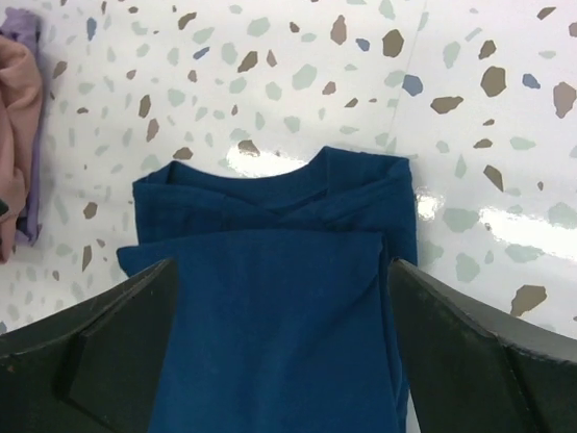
Prompt: From where this photo was taken, how far away is the point at (x=434, y=270)? Tell me briefly.
Response: 0.272m.

Prompt: From where this photo was taken, how far away is the point at (x=297, y=167)? Tell me briefly.
Response: 0.307m.

Prompt: From where this photo was taken, how far away is the point at (x=156, y=323)? Tell me briefly.
Response: 0.121m.

